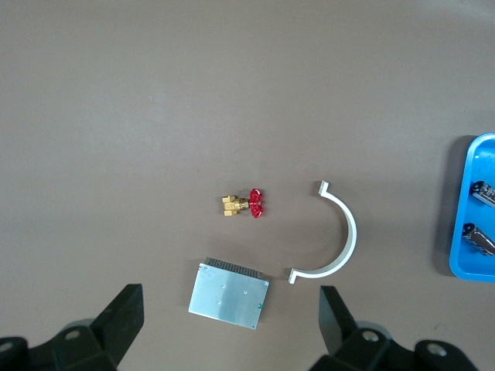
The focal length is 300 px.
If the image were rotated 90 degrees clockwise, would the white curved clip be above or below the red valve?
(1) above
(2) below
(2) below
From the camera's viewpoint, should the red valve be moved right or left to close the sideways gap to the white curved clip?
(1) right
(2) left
(1) right
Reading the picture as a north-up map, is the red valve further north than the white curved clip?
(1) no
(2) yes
(2) yes
